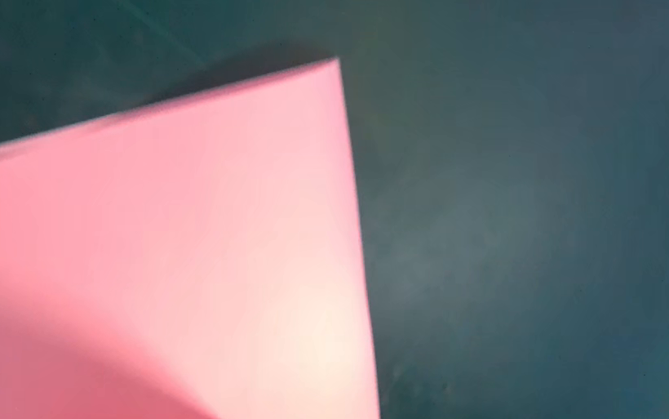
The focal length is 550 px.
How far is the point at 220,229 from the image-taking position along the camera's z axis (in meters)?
0.075

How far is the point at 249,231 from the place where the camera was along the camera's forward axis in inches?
3.06

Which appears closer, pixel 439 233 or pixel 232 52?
pixel 232 52

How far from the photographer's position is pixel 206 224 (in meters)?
0.073

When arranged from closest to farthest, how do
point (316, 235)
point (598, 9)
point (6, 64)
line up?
point (6, 64), point (316, 235), point (598, 9)

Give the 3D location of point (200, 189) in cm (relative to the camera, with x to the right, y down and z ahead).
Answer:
(-1.8, -0.2, 7.1)

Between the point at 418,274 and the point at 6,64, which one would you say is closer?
the point at 6,64

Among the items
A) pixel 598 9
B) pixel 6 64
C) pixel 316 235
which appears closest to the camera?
pixel 6 64

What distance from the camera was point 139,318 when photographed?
69 mm

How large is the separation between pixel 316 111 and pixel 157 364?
4.1cm

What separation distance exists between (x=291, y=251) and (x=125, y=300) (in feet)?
0.087

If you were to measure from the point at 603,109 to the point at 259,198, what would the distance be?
0.088m

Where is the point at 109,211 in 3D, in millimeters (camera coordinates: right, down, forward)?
(-28, 0, 64)

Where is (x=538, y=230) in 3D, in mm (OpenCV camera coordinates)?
(42, 5, 126)

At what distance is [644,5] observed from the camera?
0.133 meters

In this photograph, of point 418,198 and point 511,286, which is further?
point 511,286

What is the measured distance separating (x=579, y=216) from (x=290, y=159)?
0.082 metres

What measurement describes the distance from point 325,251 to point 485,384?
59 mm

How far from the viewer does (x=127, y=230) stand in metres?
0.066

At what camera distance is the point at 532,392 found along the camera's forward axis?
139 mm

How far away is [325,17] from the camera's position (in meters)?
0.081

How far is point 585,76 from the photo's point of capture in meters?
0.125
